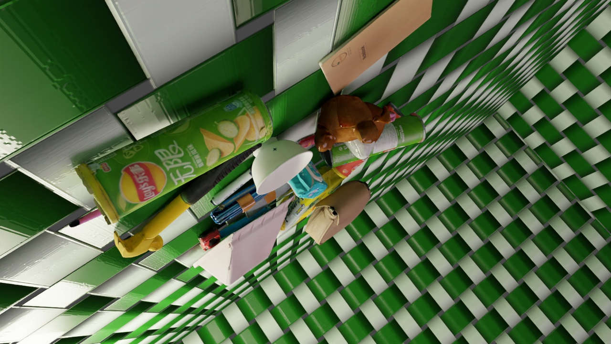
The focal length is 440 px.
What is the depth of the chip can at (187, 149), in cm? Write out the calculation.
Opposite edges: (92, 195), (267, 108)
True size across the line of sight ≈ 22.6 cm
Size in the image = √((267 - 92)² + (195 - 108)²) = 195 px
Depth = focal length × true size / size in the image = 440 × 22.6 / 195 = 51.0 cm
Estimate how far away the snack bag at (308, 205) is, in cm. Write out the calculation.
Opposite edges: (280, 232), (340, 173)
True size across the line of sight ≈ 22.9 cm
Size in the image = √((340 - 280)² + (232 - 173)²) = 84 px
Depth = focal length × true size / size in the image = 440 × 22.9 / 84 = 120.0 cm
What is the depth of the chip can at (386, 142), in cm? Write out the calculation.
Opposite edges: (321, 156), (424, 125)
True size across the line of sight ≈ 24.0 cm
Size in the image = √((424 - 321)² + (156 - 125)²) = 108 px
Depth = focal length × true size / size in the image = 440 × 24.0 / 108 = 97.8 cm
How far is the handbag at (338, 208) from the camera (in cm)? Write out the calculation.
Opposite edges: (306, 232), (368, 186)
True size across the line of sight ≈ 21.0 cm
Size in the image = √((368 - 306)² + (232 - 186)²) = 77 px
Depth = focal length × true size / size in the image = 440 × 21.0 / 77 = 120.0 cm
